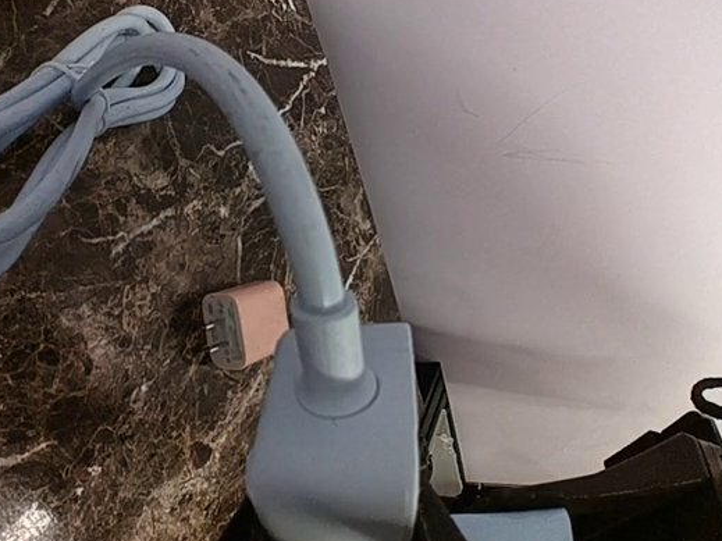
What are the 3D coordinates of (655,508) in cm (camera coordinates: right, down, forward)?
(9.5, 7.6, 12.1)

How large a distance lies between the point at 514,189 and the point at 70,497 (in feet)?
1.524

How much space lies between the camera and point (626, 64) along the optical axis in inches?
14.85

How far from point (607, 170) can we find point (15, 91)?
1.595 feet

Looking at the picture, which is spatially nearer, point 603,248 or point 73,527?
point 73,527

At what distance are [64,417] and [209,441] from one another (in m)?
0.095

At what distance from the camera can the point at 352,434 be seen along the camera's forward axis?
0.073 m

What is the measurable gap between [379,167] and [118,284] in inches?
14.15

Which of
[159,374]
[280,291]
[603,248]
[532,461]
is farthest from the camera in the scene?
[532,461]

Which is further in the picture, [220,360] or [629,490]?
[220,360]

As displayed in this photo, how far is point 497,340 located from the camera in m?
0.585

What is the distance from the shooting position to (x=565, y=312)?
0.536 metres

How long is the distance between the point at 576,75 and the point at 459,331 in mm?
337

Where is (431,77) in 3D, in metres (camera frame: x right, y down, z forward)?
(0.073, -0.191, 0.445)

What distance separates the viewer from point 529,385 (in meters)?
0.608

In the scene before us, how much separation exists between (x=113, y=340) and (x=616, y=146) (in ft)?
1.512

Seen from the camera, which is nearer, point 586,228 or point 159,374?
point 159,374

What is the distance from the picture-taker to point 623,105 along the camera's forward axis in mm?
398

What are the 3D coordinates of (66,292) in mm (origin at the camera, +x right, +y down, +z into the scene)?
(-124, 11, 175)

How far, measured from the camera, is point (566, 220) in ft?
1.573

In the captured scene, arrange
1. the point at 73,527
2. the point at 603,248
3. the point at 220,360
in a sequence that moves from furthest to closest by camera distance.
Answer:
the point at 603,248, the point at 220,360, the point at 73,527

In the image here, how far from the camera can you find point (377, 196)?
1.751 feet

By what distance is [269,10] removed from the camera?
320mm
